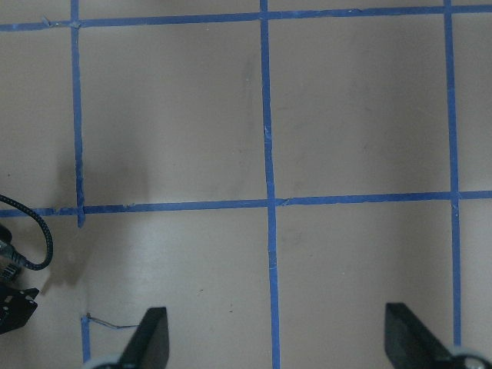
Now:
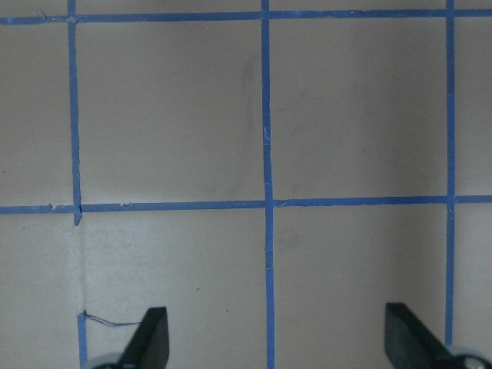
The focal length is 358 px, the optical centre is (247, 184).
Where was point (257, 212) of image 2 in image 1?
[259, 211]
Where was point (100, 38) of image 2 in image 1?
[102, 42]
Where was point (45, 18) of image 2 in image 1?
[49, 23]
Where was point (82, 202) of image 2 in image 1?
[85, 204]
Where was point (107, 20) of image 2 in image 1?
[109, 24]
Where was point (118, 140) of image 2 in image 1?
[120, 141]
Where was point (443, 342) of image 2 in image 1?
[451, 343]
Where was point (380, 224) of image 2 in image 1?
[384, 221]
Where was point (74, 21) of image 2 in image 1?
[77, 25]
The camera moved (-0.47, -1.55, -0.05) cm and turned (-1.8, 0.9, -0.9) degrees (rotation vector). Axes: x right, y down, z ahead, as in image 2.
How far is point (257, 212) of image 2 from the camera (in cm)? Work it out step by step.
Match in image 1: (259, 211)
Lens distortion: small
Without the rotation = (259, 211) rotated by (1.8, -0.9, 0.9) degrees = (253, 200)
Parallax in y = 200 - 212 = -12 px
Pixels from centre = 200 - 184 = 16 px
Depth = (focal length · move down - pixels from centre · move ahead) / parallax = (358 · (-1.55) - 16 · (-0.05)) / (-12) = (-554.9 - (-0.8)) / (-12) = -554.1 / (-12) = 46.2 cm
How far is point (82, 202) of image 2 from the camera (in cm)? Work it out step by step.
Match in image 1: (85, 204)
Lens distortion: small
Without the rotation = (85, 204) rotated by (1.8, -0.9, 0.9) degrees = (78, 190)
Parallax in y = 190 - 202 = -12 px
Pixels from centre = 190 - 184 = 6 px
Depth = (focal length · move down - pixels from centre · move ahead) / parallax = (358 · (-1.55) - 6 · (-0.05)) / (-12) = (-554.9 - (-0.3)) / (-12) = -554.6 / (-12) = 46.2 cm
